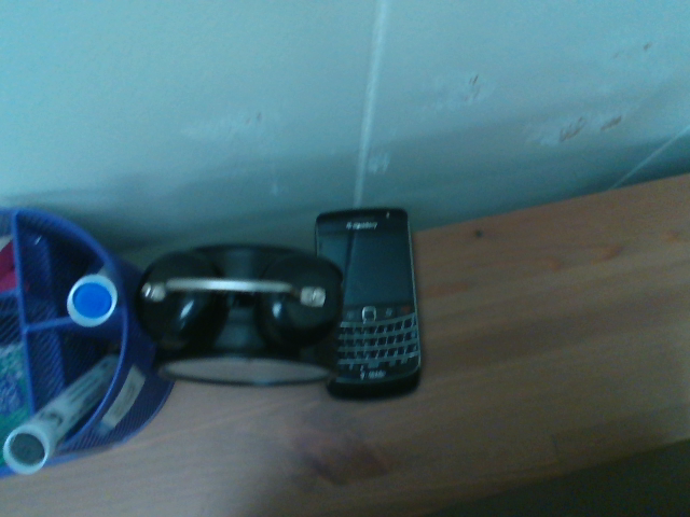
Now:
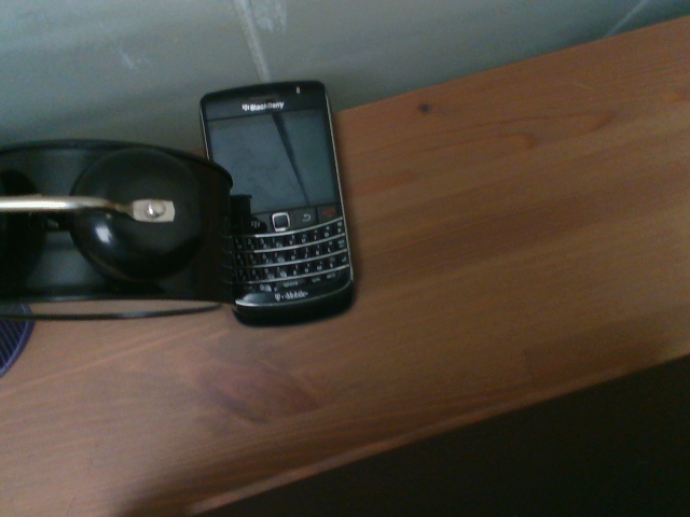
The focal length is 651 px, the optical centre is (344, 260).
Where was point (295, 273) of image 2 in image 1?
[377, 356]
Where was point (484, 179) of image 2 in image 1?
[524, 291]
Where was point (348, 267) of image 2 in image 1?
[417, 355]
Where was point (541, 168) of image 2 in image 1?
[568, 286]
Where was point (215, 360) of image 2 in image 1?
[307, 425]
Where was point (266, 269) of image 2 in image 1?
[355, 352]
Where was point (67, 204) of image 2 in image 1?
[271, 287]
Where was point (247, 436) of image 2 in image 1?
[330, 492]
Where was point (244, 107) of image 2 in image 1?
[348, 225]
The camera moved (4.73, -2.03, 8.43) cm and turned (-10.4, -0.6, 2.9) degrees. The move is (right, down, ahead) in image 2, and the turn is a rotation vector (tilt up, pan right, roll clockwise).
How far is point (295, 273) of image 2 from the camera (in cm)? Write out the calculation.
Same point in image 1: (377, 356)
Lens distortion: small
Without the rotation = (377, 356) rotated by (10.4, 0.6, -2.9) degrees = (385, 235)
Shift in x = 385 - 295 = 90 px
Pixels from centre = 385 - 344 = 41 px
Depth = (focal length * move right - pixels from centre * move ahead) / shift = (651 * 4.73 - 41 * 8.43) / 90 = (3079.23 - 345.63) / 90 = 2733.6 / 90 = 30.4 cm
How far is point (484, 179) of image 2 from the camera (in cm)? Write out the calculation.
Same point in image 1: (524, 291)
Lens distortion: small
Without the rotation = (524, 291) rotated by (10.4, 0.6, -2.9) degrees = (531, 163)
Shift in x = 531 - 484 = 47 px
Pixels from centre = 531 - 344 = 187 px
Depth = (focal length * move right - pixels from centre * move ahead) / shift = (651 * 4.73 - 187 * 8.43) / 47 = (3079.23 - 1576.41) / 47 = 1502.82 / 47 = 32.0 cm
